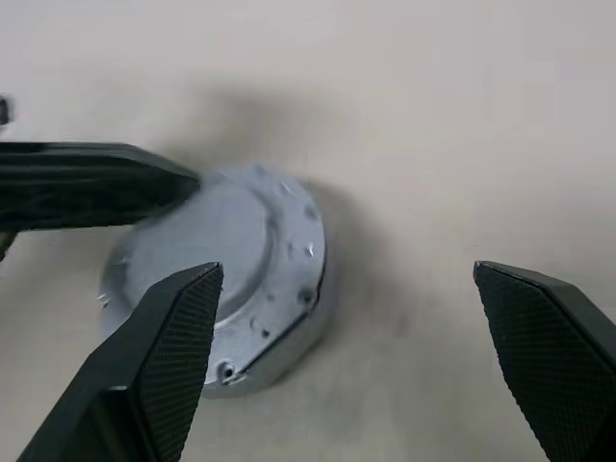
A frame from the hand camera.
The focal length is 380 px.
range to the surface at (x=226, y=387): 0.115 m.
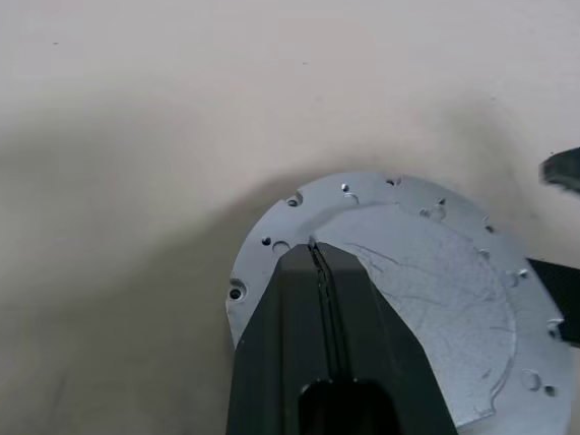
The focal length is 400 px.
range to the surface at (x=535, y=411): 0.093 m.
